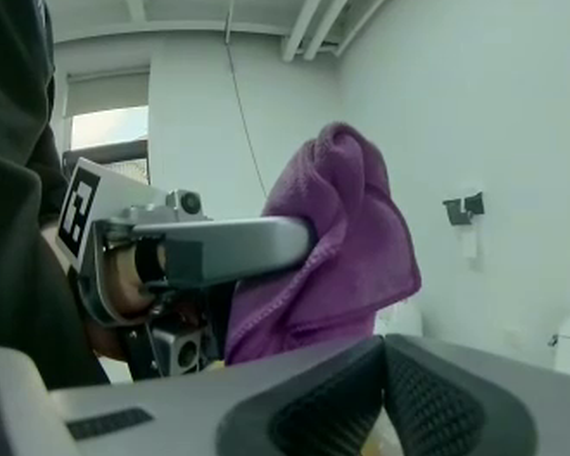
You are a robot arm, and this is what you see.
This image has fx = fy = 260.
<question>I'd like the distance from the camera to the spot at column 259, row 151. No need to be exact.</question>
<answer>76 inches</answer>
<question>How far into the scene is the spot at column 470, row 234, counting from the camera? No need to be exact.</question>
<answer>41 inches</answer>
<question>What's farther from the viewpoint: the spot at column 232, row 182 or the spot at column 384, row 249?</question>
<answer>the spot at column 232, row 182</answer>
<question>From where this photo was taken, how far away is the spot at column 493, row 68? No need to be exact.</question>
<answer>29 inches</answer>
